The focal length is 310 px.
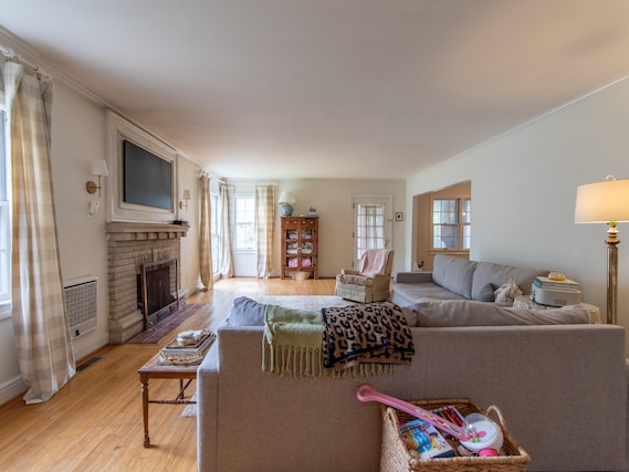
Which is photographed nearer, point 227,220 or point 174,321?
point 174,321

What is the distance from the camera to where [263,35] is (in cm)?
186

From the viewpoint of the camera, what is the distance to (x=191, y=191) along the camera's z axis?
5.33m

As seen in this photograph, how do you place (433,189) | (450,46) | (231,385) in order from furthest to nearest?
(433,189)
(450,46)
(231,385)

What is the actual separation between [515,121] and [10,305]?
15.7ft

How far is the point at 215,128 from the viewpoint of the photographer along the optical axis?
3.58m

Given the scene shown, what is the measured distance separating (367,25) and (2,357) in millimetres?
3147

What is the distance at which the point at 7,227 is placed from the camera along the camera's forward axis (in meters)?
2.07

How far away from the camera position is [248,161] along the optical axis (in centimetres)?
537

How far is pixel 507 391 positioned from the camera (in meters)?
1.47

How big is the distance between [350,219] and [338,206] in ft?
1.40

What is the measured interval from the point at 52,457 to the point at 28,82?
232 cm

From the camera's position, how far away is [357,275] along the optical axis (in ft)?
16.1

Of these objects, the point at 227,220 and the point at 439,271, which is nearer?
the point at 439,271

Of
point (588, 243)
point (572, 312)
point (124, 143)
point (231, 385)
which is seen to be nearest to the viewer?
point (231, 385)

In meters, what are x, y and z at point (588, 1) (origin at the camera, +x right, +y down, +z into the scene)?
(1.39, -1.19, 1.60)

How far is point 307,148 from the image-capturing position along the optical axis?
447cm

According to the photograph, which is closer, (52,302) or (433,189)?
(52,302)

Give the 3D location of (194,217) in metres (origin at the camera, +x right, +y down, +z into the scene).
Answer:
(-2.18, -0.34, 5.49)

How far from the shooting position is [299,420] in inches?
55.8

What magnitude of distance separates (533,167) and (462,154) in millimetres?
1572

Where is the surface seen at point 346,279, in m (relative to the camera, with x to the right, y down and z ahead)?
(0.50, 0.67, 4.84)

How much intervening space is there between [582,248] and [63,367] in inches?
173
